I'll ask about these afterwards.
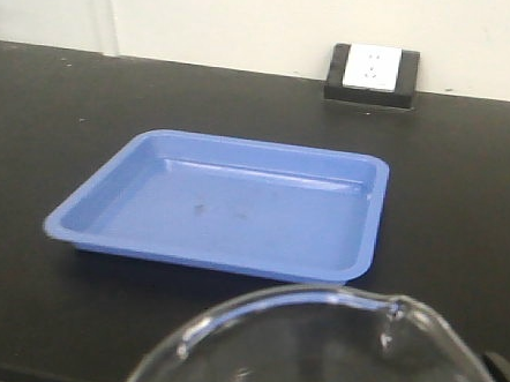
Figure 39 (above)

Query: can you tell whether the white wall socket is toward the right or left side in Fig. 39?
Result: right
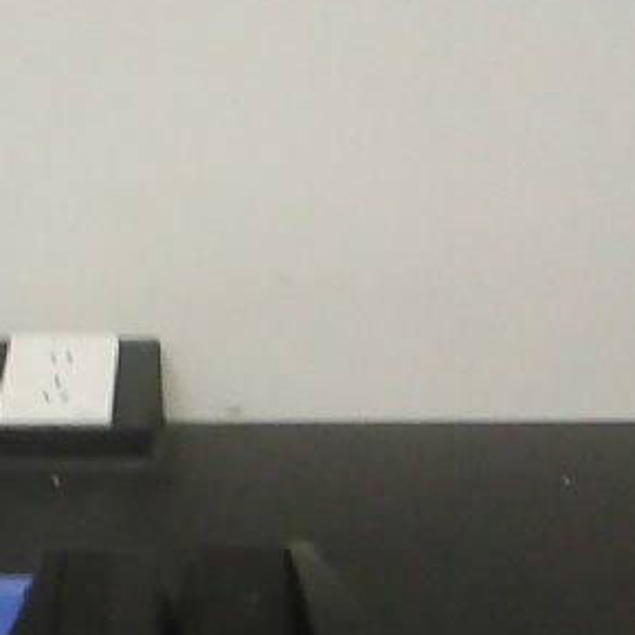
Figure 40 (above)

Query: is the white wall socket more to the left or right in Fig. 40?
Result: left
